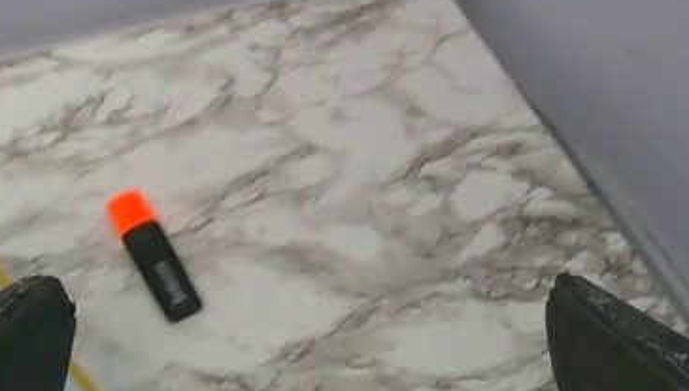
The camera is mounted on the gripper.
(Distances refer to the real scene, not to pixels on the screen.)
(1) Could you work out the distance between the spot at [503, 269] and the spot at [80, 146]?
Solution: About 32.4 centimetres.
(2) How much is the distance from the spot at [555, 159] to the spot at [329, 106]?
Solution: 17.5 centimetres
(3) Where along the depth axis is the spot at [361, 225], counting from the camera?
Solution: Around 55.8 centimetres.
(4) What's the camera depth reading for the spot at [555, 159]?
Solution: Maybe 59.3 centimetres.
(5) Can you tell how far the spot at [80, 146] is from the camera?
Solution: Somewhere near 61.3 centimetres.
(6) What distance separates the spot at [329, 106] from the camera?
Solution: 63.4 centimetres or so.
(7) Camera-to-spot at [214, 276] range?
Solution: Its depth is about 53.2 centimetres.
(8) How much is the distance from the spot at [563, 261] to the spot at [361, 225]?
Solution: I'd say 13.5 centimetres.
